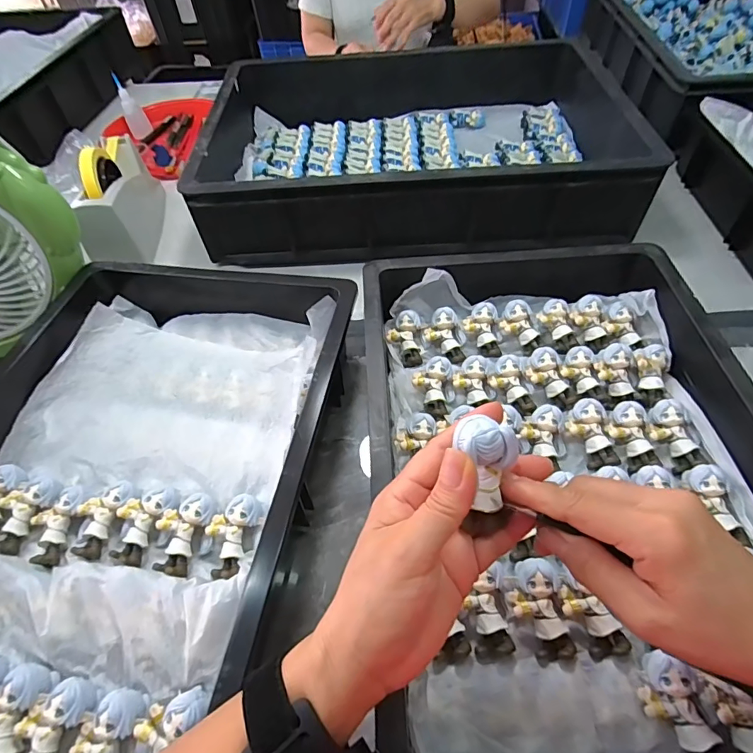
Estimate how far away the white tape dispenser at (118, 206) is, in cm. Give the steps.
Endpoints: (124, 136), (123, 262)
Physical size ≈ 18.2 cm
Apparent size = √((124 - 123)² + (262 - 136)²) = 126 px
Focal length ≈ 450 px
Distance from the camera = focal length · physical size / apparent size = 450 · 18.2 / 126 = 65.0 cm
